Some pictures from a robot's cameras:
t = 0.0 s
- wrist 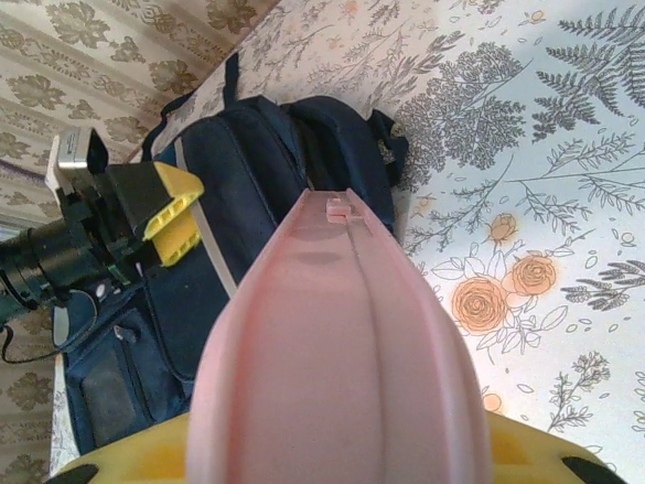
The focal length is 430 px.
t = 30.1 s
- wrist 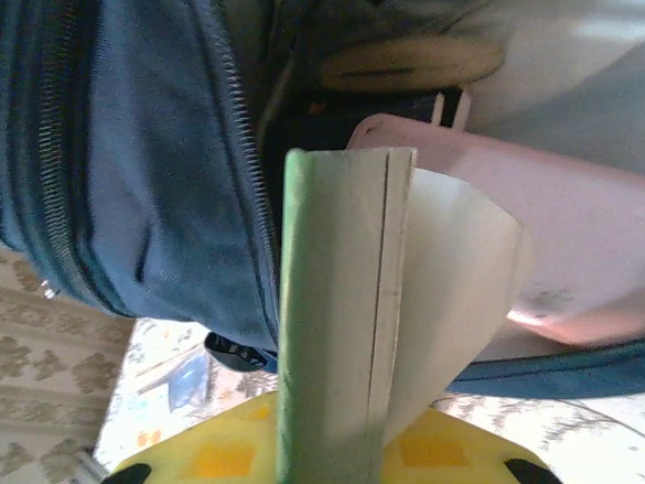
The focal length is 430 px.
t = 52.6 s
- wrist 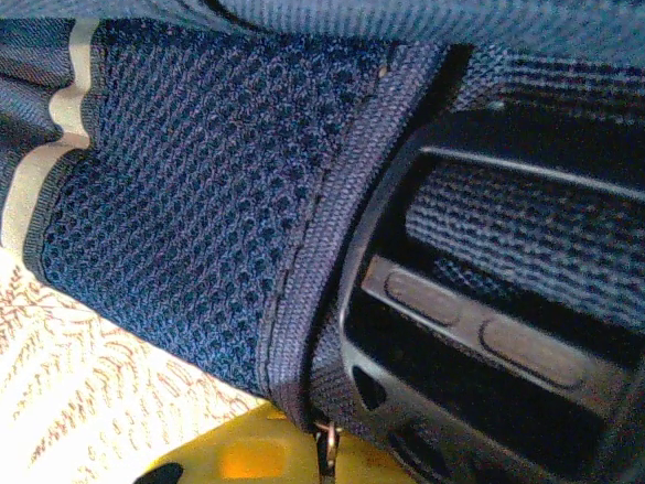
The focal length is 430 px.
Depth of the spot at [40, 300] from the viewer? 0.158 m
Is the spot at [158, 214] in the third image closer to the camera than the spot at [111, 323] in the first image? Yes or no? yes
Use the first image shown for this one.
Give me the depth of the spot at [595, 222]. 0.265 m
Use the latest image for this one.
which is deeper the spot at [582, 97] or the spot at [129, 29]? the spot at [129, 29]
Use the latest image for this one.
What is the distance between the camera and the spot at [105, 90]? 0.089 m
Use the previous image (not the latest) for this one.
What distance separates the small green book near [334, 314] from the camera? 0.052 m
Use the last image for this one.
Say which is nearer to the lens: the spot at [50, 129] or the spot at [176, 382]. the spot at [50, 129]
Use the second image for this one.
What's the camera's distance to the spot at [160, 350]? 0.636 m
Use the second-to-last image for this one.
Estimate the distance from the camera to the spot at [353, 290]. 0.052 m
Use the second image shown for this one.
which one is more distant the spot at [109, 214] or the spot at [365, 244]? the spot at [109, 214]
